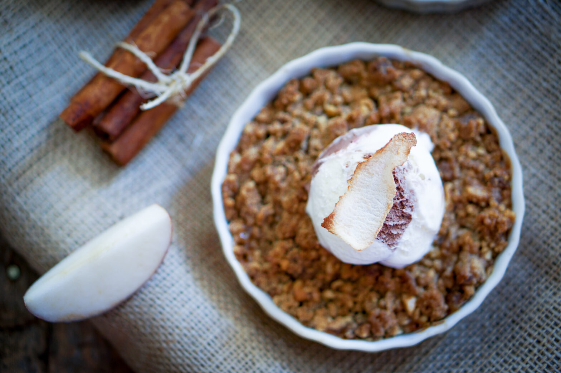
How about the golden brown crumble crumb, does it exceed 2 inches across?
Yep

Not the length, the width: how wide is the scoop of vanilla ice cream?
The scoop of vanilla ice cream: about 2.1 inches.

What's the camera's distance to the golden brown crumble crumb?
Its depth is about 8.2 inches.

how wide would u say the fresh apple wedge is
About 1.1 inches.

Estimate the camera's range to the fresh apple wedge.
8.2 inches.

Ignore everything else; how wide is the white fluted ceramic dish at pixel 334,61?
Around 4.8 inches, I'd say.

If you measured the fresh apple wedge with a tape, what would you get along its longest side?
My estimate is 2.6 inches.

